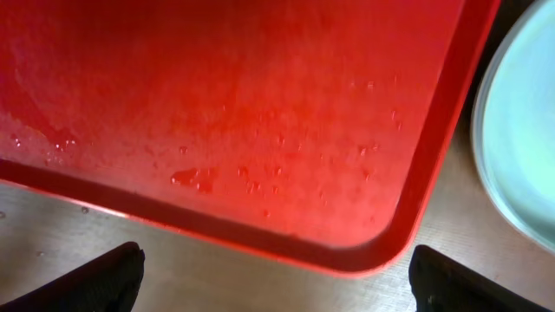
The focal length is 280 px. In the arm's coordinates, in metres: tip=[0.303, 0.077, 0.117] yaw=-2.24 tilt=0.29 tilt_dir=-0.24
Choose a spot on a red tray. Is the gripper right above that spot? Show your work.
Red tray: at (239, 120)
Spot straight below the gripper: (296, 173)
Offset right in the picture ≈ -0.045 m
Offset up in the picture ≈ 0.041 m
Picture right, in the arm's axes = (cos(yaw), sin(yaw)) = (cos(-2.24), sin(-2.24)) = (-0.620, -0.784)
Picture up, in the arm's axes = (-sin(yaw), cos(yaw)) = (0.784, -0.620)
Move = offset right * picture right + offset up * picture up = -0.045 * (-0.620, -0.784) + 0.041 * (0.784, -0.620) = (0.060, 0.010) m
Target = tip + move = (0.303, 0.077) + (0.060, 0.010) = (0.363, 0.087) m
Distance to move = sqrt(0.060^2 + 0.010^2) = 0.061 m
Lined up (within 0.02 m)? 0.061 >= 0.02, so no
